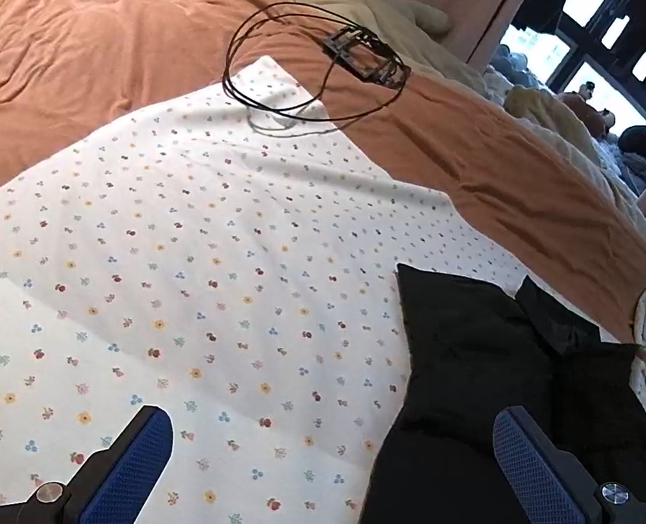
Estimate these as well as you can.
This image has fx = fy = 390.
> Give me the depth of the white floral sheet at (136, 267). A rough figure will do. Spell it out.
Eleven inches.
> dist the white floral sheet at (136, 267) to pixel (471, 44)? A rough figure will do. Spell it out.
Fifty-three inches.
> Estimate the true distance between the orange blanket at (40, 94) and the black collared shirt at (468, 363). A rough figure will do. Spell it out.
Twenty-two inches.
> Next: pixel (173, 352) or the orange blanket at (40, 94), which is closer to the camera?
Pixel (173, 352).
> How much distance separates the camera from the black collared shirt at (468, 363)? A rough figure will do. Spell it out.
Thirteen inches.
